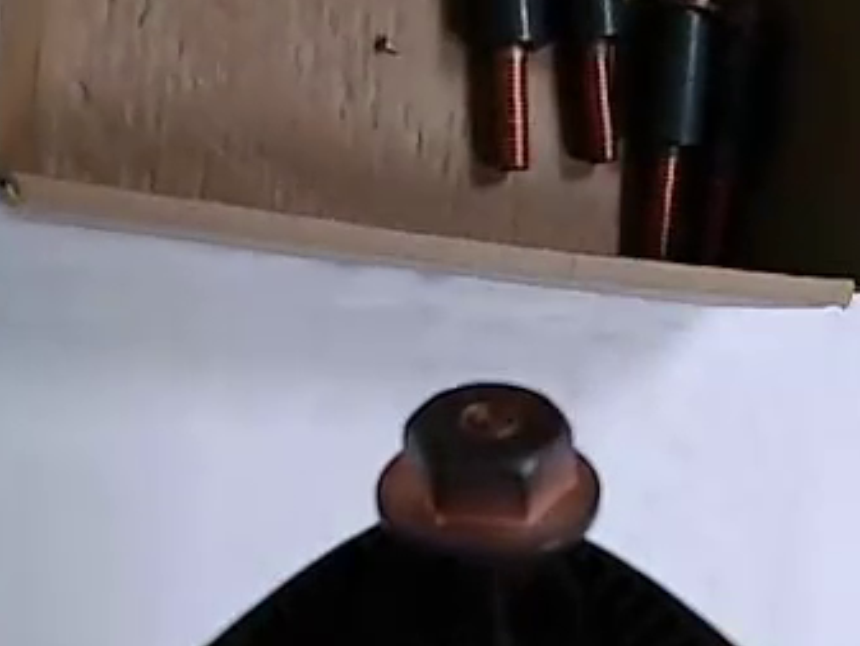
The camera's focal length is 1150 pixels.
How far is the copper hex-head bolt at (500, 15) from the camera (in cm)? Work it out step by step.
Actual size ≈ 2.0 cm
Endpoints: (468, 15), (547, 15)
Apparent size = 547 - 468 = 79 px
Depth = focal length · actual size / apparent size = 1150 · 2.0 / 79 = 29.1 cm
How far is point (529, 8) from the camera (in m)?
0.289
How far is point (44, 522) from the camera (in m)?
0.269
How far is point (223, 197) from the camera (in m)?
0.280
